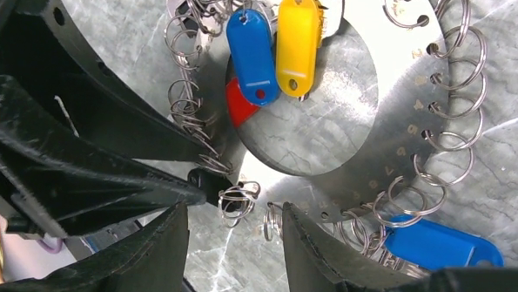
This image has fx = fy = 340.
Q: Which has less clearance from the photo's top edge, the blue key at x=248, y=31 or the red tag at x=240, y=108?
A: the blue key
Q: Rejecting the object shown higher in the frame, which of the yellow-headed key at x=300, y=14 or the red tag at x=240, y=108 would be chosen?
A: the red tag
